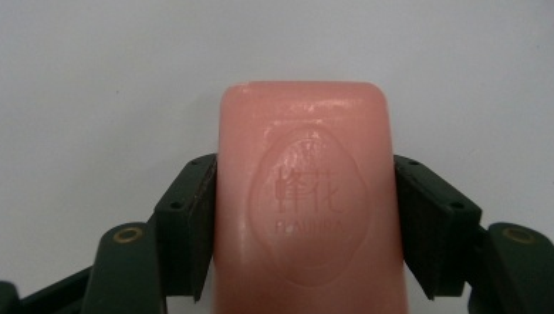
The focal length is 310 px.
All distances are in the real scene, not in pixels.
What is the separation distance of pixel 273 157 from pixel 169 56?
73 mm

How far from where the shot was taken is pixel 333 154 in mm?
84

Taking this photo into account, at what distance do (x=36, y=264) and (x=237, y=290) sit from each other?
0.256ft

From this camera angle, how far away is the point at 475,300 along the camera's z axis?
68 millimetres

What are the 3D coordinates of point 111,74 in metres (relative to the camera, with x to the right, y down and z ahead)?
(-0.067, -0.033, 0.122)

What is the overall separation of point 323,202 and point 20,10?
0.151 metres

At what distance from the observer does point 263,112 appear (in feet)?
0.283

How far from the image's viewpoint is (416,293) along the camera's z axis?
0.304ft

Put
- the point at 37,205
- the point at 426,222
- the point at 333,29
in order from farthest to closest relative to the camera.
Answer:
the point at 333,29 → the point at 37,205 → the point at 426,222

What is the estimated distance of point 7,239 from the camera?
10.5 centimetres

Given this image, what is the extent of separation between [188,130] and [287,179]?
0.054m

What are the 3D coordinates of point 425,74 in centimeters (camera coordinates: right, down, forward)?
(6.0, -3.4, 12.7)

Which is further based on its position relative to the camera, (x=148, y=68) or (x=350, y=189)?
(x=148, y=68)

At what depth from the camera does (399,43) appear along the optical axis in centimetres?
13.1

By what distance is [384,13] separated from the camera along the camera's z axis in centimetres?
13.4

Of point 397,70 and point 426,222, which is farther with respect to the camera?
point 397,70

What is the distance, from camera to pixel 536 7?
0.137 m

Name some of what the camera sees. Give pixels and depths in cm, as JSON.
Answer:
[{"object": "pink soap bar", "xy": [308, 208], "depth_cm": 8.0}]
